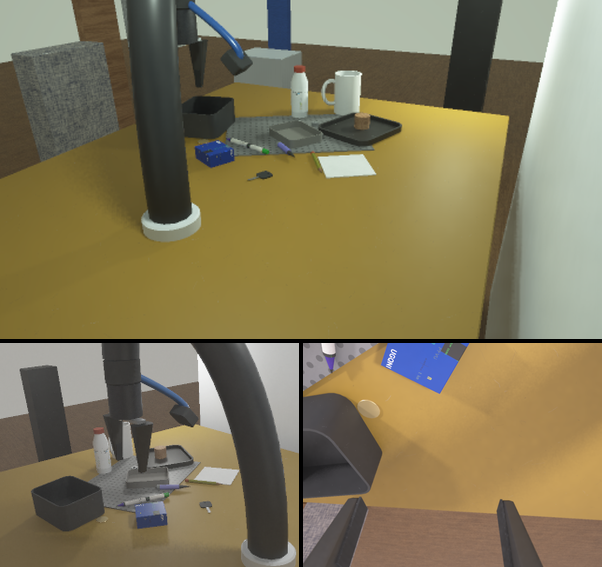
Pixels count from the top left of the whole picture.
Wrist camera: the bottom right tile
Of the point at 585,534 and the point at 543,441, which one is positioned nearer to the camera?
the point at 543,441

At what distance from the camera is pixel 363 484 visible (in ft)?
0.955

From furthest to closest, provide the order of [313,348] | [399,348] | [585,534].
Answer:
[585,534] → [313,348] → [399,348]

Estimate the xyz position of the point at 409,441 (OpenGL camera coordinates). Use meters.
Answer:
(-0.059, 0.018, -0.298)

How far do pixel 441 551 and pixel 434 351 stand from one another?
247.9 centimetres

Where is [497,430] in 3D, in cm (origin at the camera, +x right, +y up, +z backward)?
(5.7, 3.2, -27.7)

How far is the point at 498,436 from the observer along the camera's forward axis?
28.4cm

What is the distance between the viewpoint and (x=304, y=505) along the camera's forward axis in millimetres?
1663

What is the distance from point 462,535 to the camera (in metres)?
2.022

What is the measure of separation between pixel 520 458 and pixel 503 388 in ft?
0.392

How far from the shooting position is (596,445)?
0.291 meters

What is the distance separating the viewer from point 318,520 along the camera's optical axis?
1.485m

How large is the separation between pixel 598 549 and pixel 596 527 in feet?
1.820

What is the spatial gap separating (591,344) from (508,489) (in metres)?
0.239

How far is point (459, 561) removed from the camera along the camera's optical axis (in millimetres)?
2590

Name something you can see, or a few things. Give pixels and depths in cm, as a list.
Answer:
- coin (369, 408): 25.7 cm
- bin (348, 440): 23.6 cm

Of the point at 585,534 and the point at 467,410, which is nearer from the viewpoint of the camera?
the point at 467,410

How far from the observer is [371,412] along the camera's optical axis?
0.260 m
